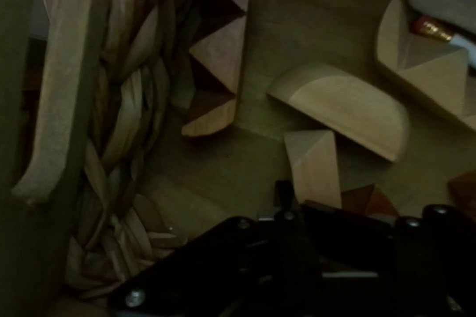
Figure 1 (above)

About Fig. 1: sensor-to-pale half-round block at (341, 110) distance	13.9 cm
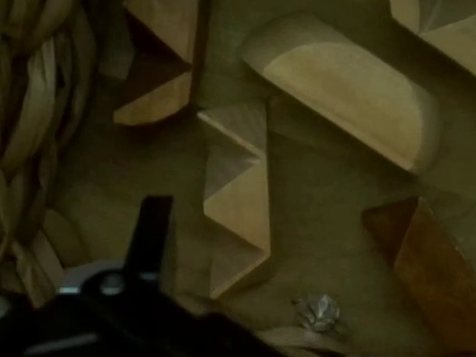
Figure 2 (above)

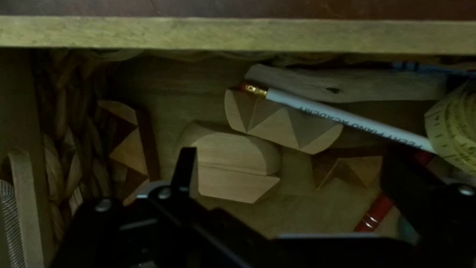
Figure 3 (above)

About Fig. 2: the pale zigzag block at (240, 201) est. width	2.1 cm
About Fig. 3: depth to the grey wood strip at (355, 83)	20.5 cm
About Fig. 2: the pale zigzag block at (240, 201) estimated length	5.9 cm
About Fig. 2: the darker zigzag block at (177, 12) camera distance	19.7 cm
